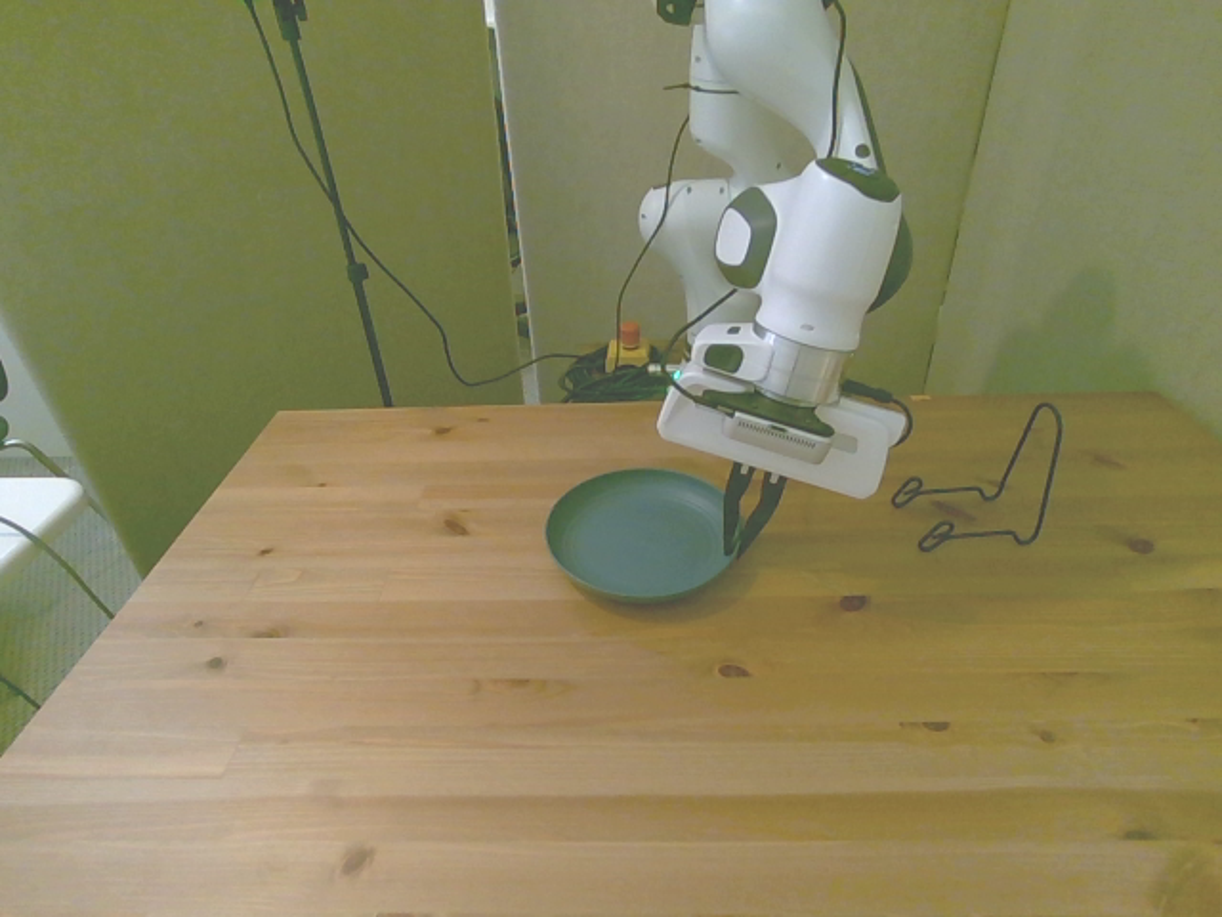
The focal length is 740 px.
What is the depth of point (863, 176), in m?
0.54
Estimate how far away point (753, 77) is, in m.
0.70
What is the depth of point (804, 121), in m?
0.72
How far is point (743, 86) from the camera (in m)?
0.71
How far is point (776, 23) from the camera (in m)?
0.66
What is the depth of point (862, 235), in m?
0.53
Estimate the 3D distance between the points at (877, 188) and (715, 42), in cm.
27.0
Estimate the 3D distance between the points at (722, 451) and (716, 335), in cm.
10.2
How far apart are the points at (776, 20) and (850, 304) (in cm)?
29.4
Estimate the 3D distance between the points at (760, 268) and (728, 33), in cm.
24.9
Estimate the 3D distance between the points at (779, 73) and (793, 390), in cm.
31.8
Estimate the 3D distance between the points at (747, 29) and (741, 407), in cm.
34.5
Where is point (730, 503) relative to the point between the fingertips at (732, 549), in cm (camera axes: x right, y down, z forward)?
-0.7, -4.6, -3.1
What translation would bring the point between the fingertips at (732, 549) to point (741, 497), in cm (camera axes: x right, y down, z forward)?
0.3, -5.1, -3.6
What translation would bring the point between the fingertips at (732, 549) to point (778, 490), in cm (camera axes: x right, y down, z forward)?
3.3, -5.9, -4.8
